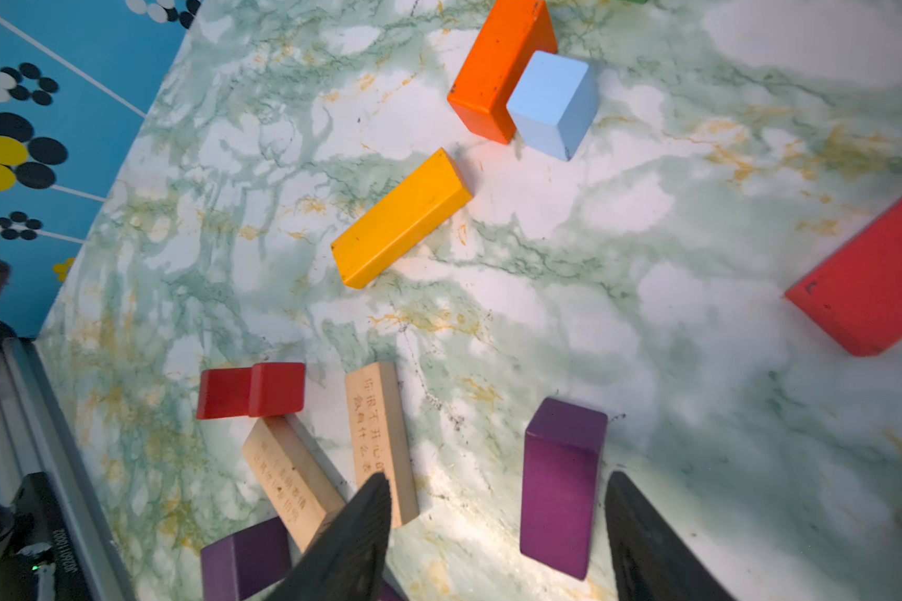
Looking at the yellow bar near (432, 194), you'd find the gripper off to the right in this shot.
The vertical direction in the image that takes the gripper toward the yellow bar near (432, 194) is up.
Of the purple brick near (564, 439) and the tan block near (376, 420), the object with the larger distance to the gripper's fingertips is the tan block.
